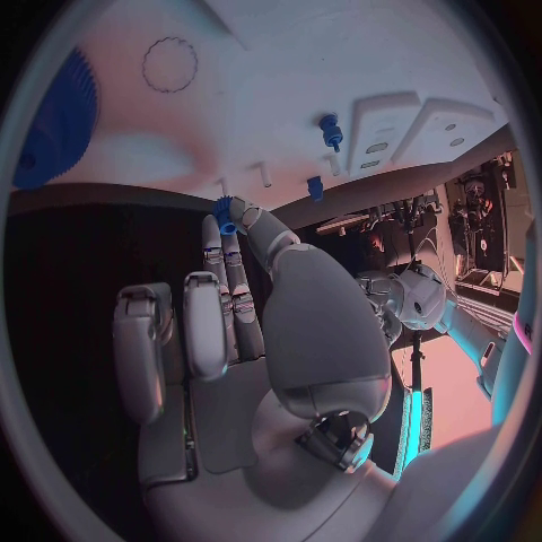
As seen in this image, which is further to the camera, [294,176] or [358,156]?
[294,176]

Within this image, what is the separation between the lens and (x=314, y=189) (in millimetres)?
184

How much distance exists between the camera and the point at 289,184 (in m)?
0.190

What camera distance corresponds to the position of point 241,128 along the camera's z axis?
82mm

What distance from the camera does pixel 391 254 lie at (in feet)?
3.861

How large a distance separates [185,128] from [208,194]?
0.299ft

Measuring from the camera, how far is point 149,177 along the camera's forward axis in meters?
0.091

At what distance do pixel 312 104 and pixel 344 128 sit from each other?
0.043m

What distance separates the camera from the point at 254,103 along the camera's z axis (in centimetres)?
6.6

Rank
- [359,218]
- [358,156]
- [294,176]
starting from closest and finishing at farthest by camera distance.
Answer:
[358,156] → [294,176] → [359,218]

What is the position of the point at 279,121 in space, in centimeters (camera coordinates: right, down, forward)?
(0.8, -8.0, 8.3)

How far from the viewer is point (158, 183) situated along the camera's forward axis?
0.103m

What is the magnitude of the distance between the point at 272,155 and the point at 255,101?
0.188 feet

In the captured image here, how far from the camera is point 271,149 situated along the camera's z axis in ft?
0.370

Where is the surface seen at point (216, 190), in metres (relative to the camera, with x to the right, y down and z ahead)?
(-0.055, -0.071, 0.153)

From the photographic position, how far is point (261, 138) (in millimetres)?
97

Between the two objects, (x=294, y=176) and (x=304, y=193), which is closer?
(x=294, y=176)

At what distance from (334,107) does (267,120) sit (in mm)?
47

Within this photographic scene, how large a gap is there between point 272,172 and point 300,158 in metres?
0.032

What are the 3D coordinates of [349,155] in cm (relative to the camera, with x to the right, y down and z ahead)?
(8.8, -9.9, 13.1)

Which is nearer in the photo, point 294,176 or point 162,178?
point 162,178

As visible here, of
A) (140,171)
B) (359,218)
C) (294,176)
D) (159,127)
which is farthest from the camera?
(359,218)

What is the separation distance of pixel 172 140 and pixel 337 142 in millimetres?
112
